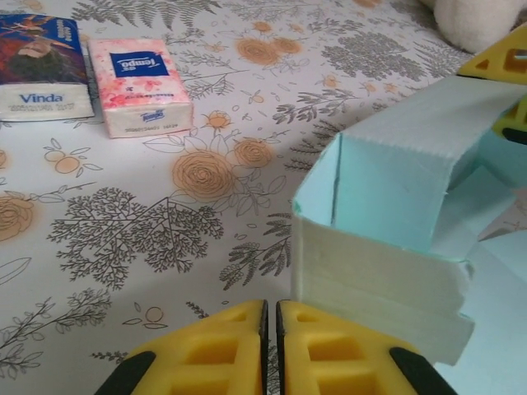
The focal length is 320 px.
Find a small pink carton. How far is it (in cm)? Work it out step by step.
Position in the image: (145, 102)
Edge pixels: (99, 93), (179, 75)
Apparent size = sqrt((179 - 99)**2 + (93 - 75)**2) = 82 px
Real size ~ 5.1 cm
Depth = focal length * real size / apparent size = 320 * 5.1 / 82 = 19.9 cm
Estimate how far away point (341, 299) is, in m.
0.084
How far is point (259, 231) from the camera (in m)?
0.191
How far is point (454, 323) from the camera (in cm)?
7.2
